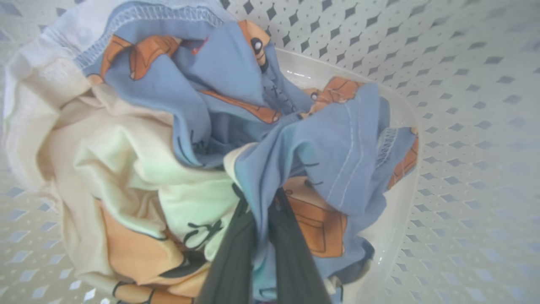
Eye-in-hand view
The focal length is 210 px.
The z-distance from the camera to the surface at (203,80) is 11.3 cm.
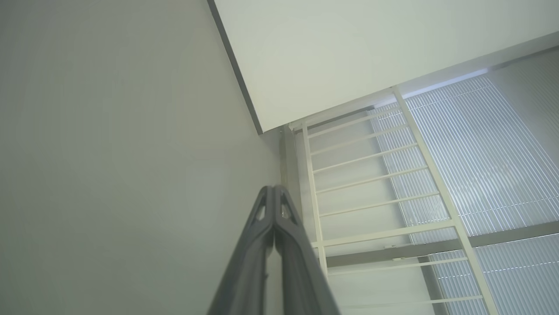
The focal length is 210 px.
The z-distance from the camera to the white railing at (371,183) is 122.5 cm.
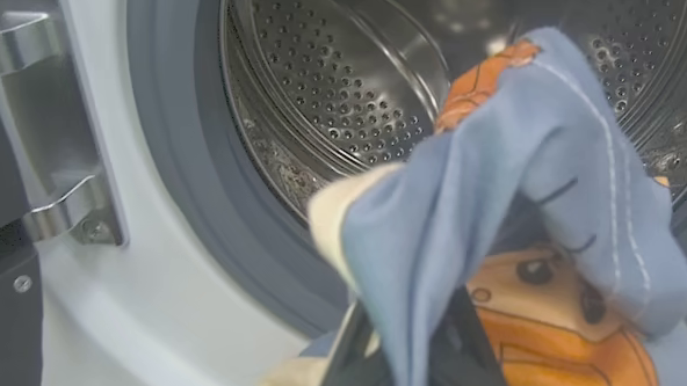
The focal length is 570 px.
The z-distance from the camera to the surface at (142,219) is 27.6 cm.
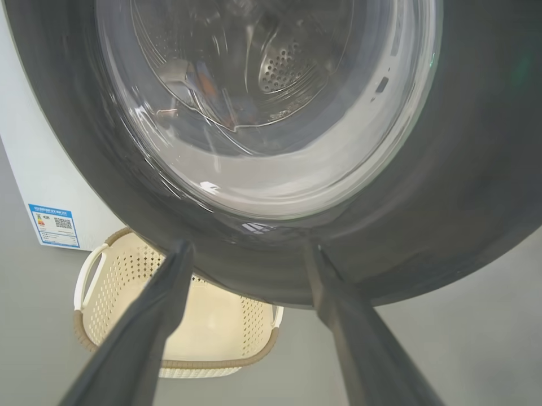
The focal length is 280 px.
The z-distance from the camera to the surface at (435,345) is 63.3 cm.
